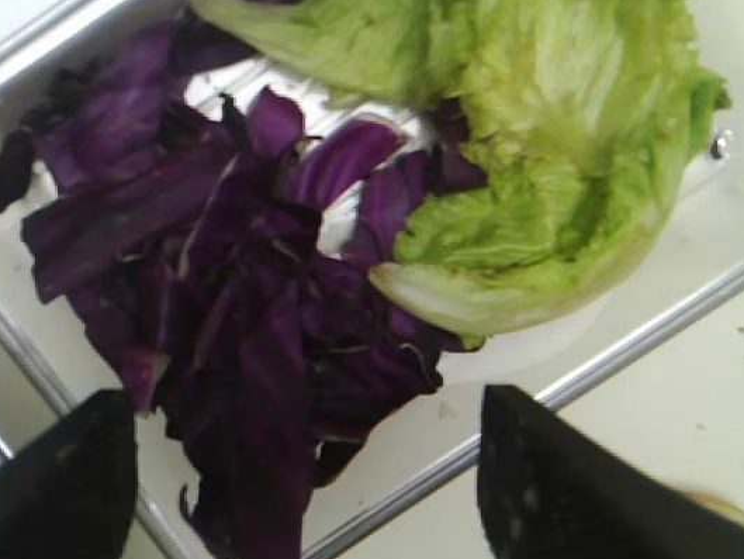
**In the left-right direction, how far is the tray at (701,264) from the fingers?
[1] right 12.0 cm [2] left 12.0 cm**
[1]

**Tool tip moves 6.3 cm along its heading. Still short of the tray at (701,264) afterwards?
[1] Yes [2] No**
[1]

